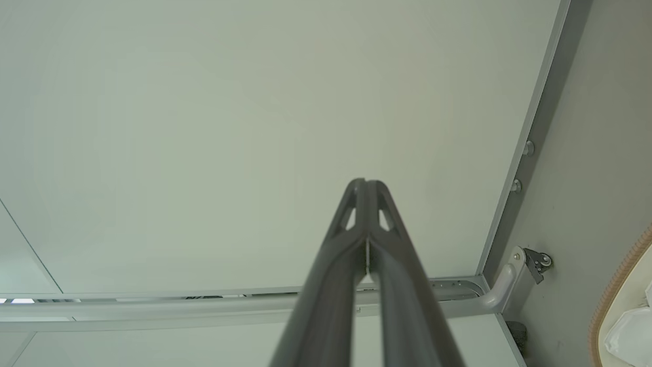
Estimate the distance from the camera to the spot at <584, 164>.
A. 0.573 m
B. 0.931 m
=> A
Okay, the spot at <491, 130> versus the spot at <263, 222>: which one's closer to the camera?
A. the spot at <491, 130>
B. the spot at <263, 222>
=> A
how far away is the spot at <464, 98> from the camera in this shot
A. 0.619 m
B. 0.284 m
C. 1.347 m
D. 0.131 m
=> A
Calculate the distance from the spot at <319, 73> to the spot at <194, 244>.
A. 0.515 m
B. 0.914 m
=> A
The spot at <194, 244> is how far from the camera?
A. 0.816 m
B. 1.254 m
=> A
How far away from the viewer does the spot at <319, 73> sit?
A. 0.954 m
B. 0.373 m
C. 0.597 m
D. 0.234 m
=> C
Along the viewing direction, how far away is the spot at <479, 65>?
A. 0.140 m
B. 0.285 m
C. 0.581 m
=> C
